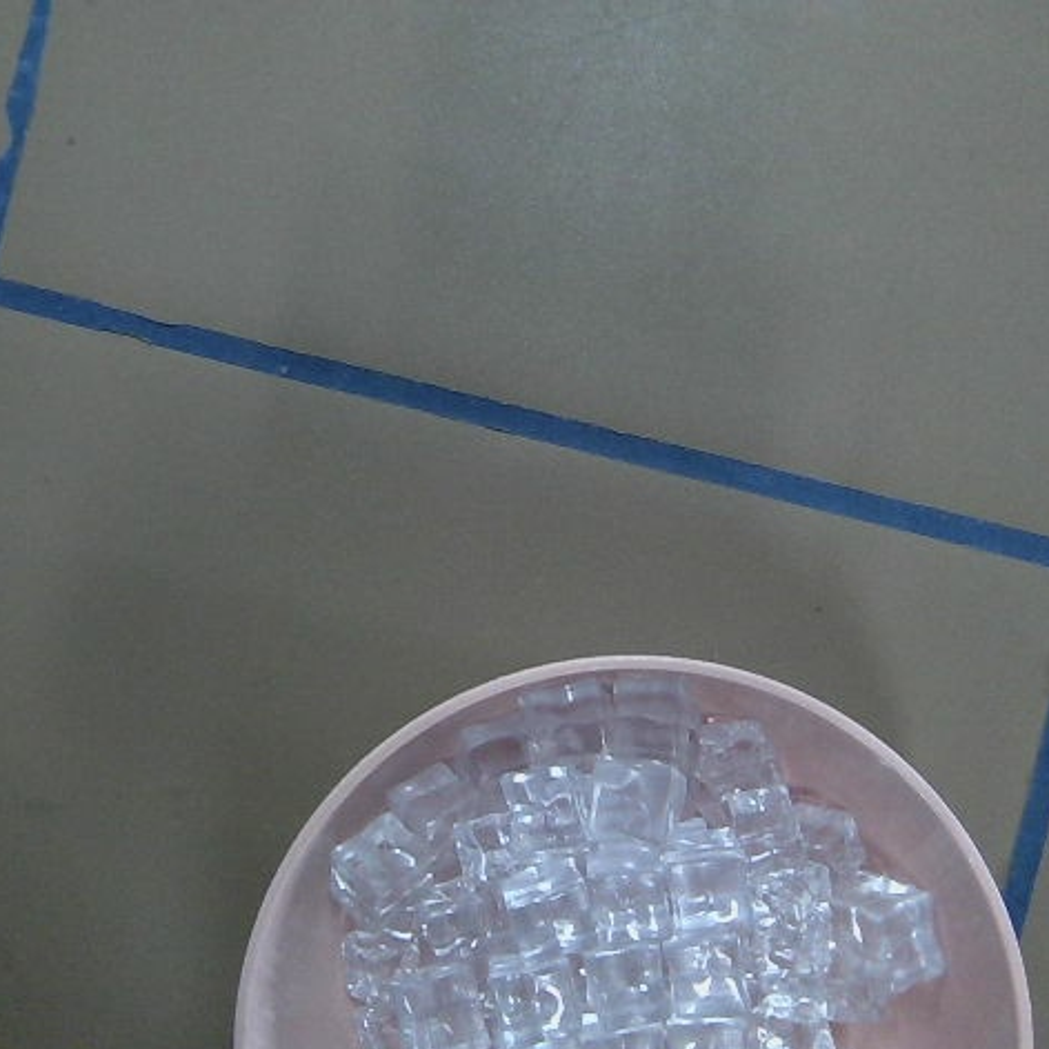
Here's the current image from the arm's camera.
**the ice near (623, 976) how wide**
Something like 0.022 metres.

